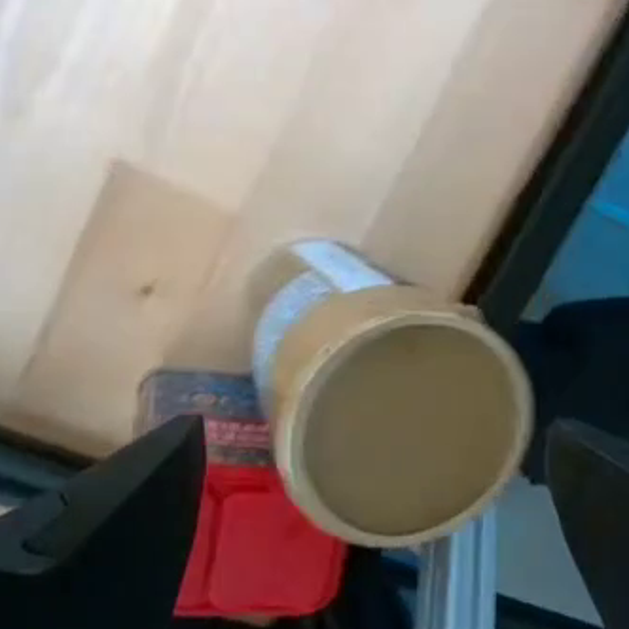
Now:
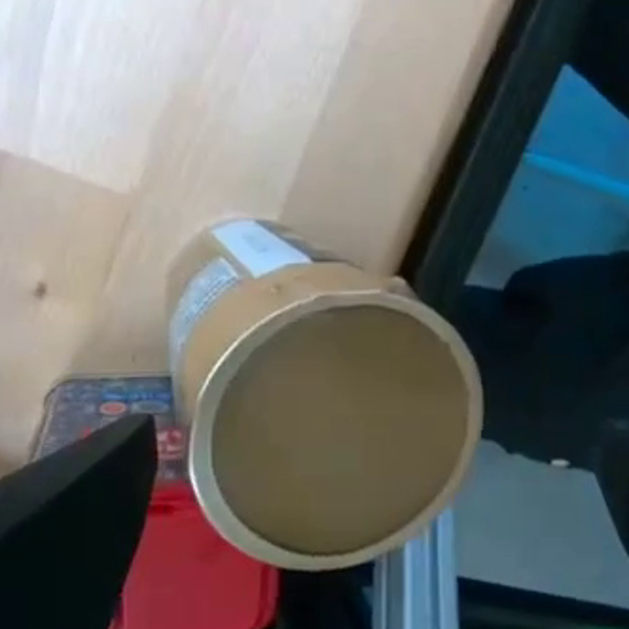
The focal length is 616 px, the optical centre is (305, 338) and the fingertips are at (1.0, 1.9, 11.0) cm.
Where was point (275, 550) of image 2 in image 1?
[348, 528]
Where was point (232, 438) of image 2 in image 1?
[319, 432]
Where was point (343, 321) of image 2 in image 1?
[420, 337]
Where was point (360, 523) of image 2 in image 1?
[417, 512]
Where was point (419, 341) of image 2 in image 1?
[482, 362]
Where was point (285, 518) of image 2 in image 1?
[358, 502]
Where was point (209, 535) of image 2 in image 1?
[291, 514]
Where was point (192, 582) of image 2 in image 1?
[272, 556]
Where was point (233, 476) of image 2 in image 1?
[319, 463]
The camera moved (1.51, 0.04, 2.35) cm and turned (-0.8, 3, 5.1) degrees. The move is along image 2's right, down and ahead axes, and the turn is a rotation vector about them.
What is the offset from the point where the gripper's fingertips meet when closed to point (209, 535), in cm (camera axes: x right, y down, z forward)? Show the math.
In image 1: (291, 514)
Lens distortion: small
Without the rotation = (291, 514) rotated by (0.8, -3, -5.1) degrees = (274, 507)
Disparity in x = 274 - 209 = 65 px
Pixels from centre = 274 - 305 = -31 px
Depth = (focal length * move right - pixels from centre * move ahead) / disparity = (616 * 1.51 - (-31) * 2.35) / 65 = (930.16 - (-72.85)) / 65 = 1003.01 / 65 = 15.4 cm
Right of the camera = (x - centre x) * depth / focal length = (209 - 305) * 15.4 / 616 = -2.4 cm
Down from the camera = (y - centre y) * depth / focal length = (535 - 338) * 15.4 / 616 = 4.9 cm
Offset = (right, down, depth) - fingertips = (-2.4, 4.9, 15.4) - (1.0, 1.9, 11.0) = (-3.4, 3.0, 4.4) cm
Would the fingertips close on that exact spot? no
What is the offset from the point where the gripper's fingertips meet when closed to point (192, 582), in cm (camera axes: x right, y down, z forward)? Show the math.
In image 1: (272, 556)
Lens distortion: small
Without the rotation = (272, 556) rotated by (0.8, -3, -5.1) degrees = (259, 551)
Disparity in x = 259 - 192 = 67 px
Pixels from centre = 259 - 305 = -46 px
Depth = (focal length * move right - pixels from centre * move ahead) / disparity = (616 * 1.51 - (-46) * 2.35) / 67 = (930.16 - (-108.1)) / 67 = 1038.26 / 67 = 15.5 cm
Right of the camera = (x - centre x) * depth / focal length = (192 - 305) * 15.5 / 616 = -2.8 cm
Down from the camera = (y - centre y) * depth / focal length = (582 - 338) * 15.5 / 616 = 6.1 cm
Offset = (right, down, depth) - fingertips = (-2.8, 6.1, 15.5) - (1.0, 1.9, 11.0) = (-3.8, 4.2, 4.5) cm
Would the fingertips close on that exact spot? no
